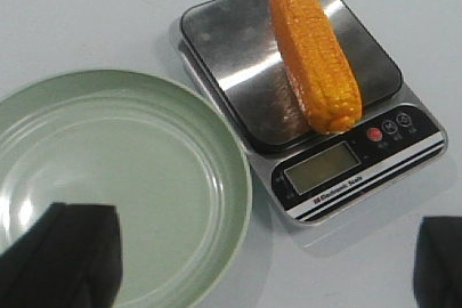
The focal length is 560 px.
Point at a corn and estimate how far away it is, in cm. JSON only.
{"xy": [322, 77], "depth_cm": 37.3}
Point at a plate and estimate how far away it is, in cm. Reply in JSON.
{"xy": [131, 142], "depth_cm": 40.7}
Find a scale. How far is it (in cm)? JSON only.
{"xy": [314, 173], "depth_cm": 39.5}
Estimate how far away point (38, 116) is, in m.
0.402
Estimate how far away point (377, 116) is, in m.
0.429
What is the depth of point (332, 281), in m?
0.379
